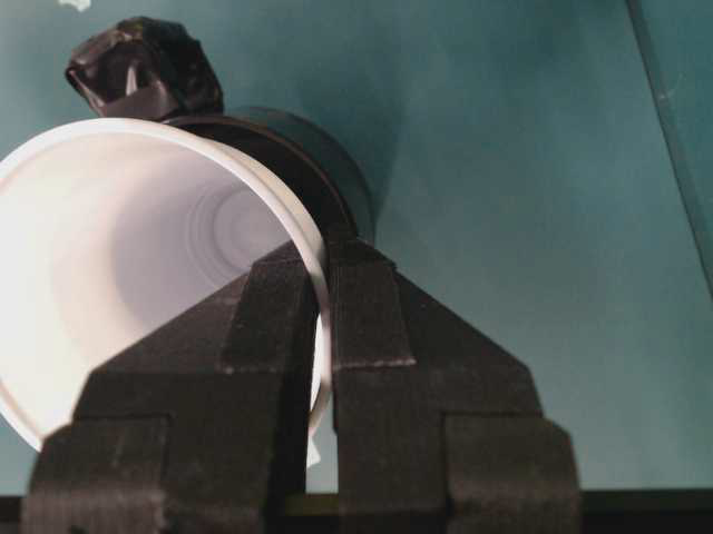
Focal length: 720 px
Distance of the point at (631, 309) from the lens? Round it. -> 24 centimeters
Tell me how far into the scene the point at (51, 357) sits, measured from the camera. Round it. -> 17 centimeters
Please determine how far apart the point at (530, 176) and the point at (597, 40) are. Round it. -> 4 centimeters
From this vantage point, how far off is the point at (597, 40)? Round it. -> 22 centimeters
If I drew a straight line from the point at (136, 210) to the point at (631, 309), how long would it be? Round it. -> 16 centimeters
In terms of distance to the camera, which is greater: the point at (79, 275) or the point at (530, 176)? -> the point at (530, 176)
Looking at this photo, is the point at (432, 272) farther from the camera than the point at (136, 210)? True or false? -> true
